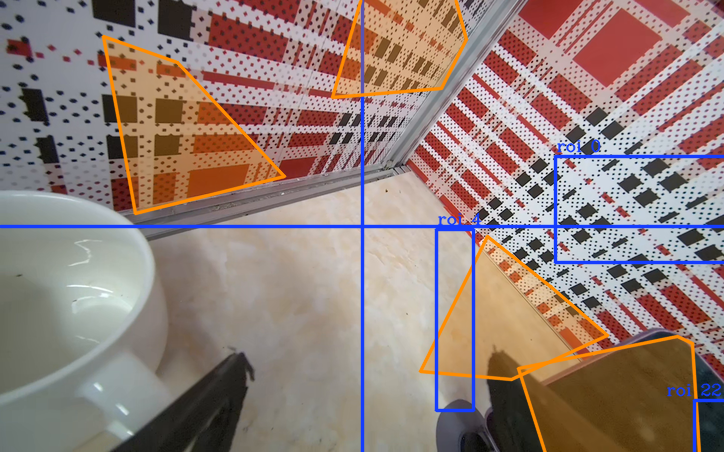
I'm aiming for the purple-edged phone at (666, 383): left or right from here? right
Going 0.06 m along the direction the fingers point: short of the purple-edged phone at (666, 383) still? no
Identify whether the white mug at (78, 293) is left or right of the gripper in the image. left
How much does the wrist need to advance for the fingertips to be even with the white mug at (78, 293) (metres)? approx. 0.055 m
